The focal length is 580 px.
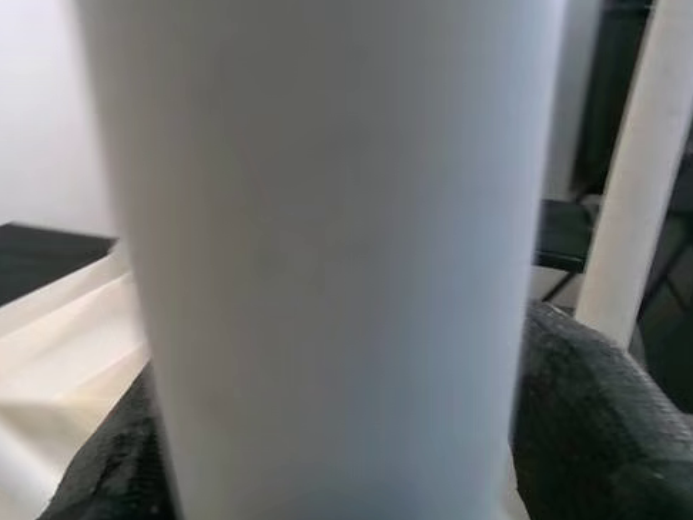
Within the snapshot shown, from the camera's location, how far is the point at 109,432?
0.07 m

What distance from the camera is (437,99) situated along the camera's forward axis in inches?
2.43

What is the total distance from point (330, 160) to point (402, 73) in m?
0.01

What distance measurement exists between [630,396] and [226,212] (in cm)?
5.0

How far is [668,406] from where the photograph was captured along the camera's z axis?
0.07m

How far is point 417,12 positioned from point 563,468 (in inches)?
2.03

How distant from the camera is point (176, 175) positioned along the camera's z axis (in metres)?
0.06

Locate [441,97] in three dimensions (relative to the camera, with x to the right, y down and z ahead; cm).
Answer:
(1.0, -1.7, 6.2)

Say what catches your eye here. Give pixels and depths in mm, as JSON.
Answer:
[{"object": "leg", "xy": [327, 260], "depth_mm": 65}]

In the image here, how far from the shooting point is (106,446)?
0.07m

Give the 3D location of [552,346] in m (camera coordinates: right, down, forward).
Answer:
(0.026, 0.011, 0.073)

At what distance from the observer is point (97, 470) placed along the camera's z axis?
0.06 m

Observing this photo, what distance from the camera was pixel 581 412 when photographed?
6.5 centimetres

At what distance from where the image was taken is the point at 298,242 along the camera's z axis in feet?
0.21

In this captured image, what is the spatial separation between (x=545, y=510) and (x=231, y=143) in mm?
55
